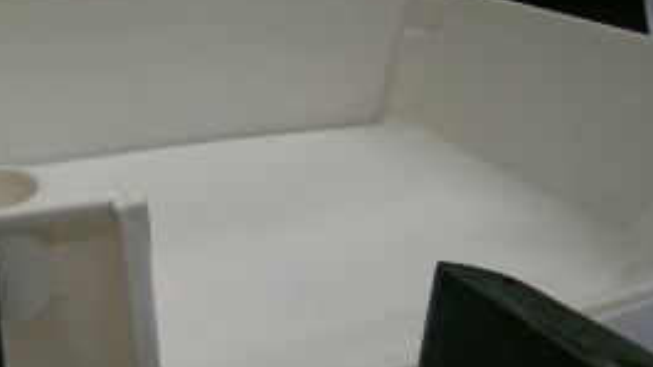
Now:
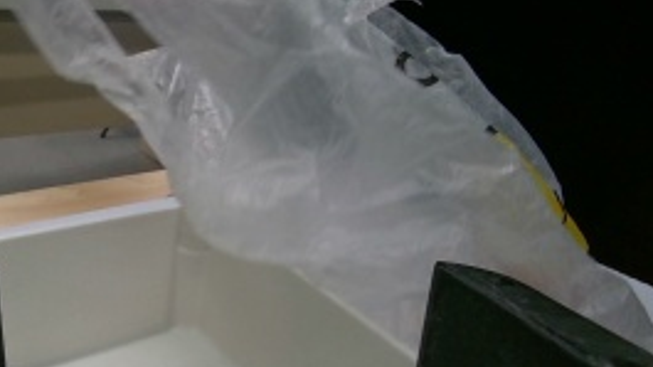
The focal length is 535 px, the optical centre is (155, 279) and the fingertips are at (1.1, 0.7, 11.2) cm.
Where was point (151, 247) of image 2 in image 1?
[370, 27]
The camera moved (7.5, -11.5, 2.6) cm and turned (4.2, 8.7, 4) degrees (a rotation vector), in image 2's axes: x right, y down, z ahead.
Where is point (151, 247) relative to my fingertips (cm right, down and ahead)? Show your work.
Match in image 1: (370, 27)
Lens distortion: small
With the camera's turn undone = (370, 27) rotated by (-4.2, -8.7, -4) degrees = (260, 73)
Shift in y = 73 - 247 = -174 px
Pixels from centre = 73 - 279 = -206 px
Depth = (focal length · move down - pixels from centre · move ahead) / shift = (535 · (-11.5) - (-206) · 2.6) / (-174) = (-6152.5 - (-535.6)) / (-174) = -5616.9 / (-174) = 32.3 cm
Right of the camera = (x - centre x) · depth / focal length = (151 - 155) · 32.3 / 535 = -0.2 cm
Down from the camera = (y - centre y) · depth / focal length = (247 - 279) · 32.3 / 535 = -1.9 cm
From the fingertips = (right, down, depth) - fingertips = (-0.2, -1.9, 32.3) - (1.1, 0.7, 11.2) = (-1.3, -2.6, 21.1) cm
Would the fingertips close on that exact spot? no
